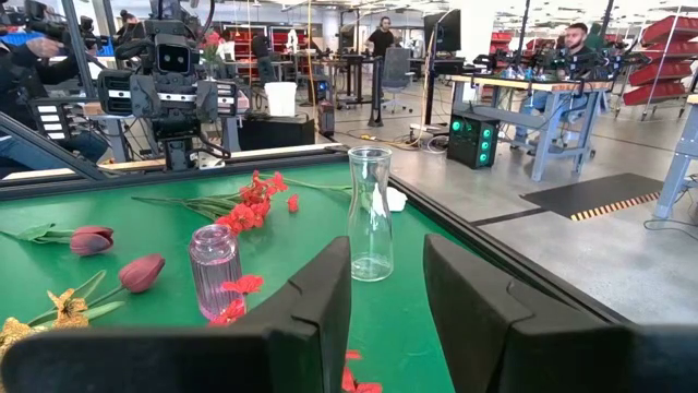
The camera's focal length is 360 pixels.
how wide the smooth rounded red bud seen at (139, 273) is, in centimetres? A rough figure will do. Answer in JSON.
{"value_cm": 3}

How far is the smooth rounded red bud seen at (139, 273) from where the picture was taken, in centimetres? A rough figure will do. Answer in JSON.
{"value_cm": 36}

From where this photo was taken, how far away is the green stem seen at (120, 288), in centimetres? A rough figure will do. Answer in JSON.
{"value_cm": 37}

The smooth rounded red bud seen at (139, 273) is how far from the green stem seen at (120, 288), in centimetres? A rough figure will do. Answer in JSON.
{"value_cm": 3}

